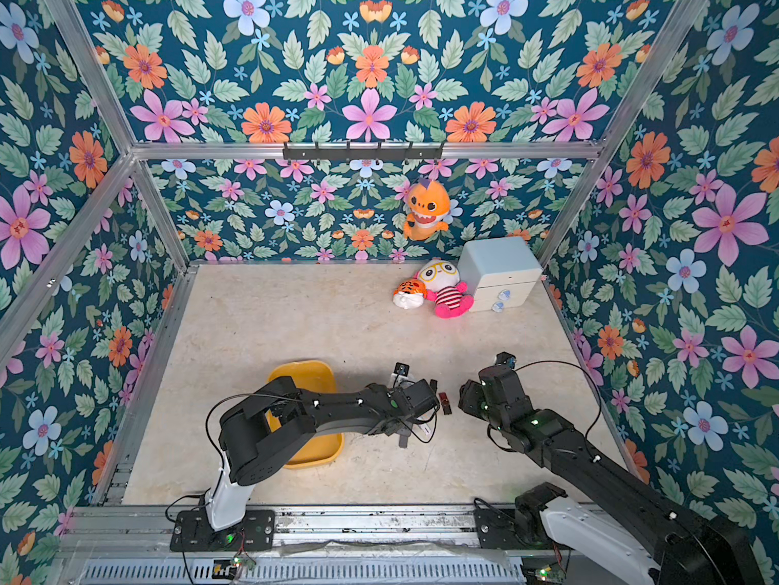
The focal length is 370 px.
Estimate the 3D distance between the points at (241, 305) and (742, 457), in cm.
113.3
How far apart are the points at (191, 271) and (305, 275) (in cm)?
38.5
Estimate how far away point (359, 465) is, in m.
0.84
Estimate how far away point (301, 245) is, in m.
1.22
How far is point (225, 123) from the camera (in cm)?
91.6
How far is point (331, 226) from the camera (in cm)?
116.4
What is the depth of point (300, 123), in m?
0.92
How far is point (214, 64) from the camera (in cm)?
81.1
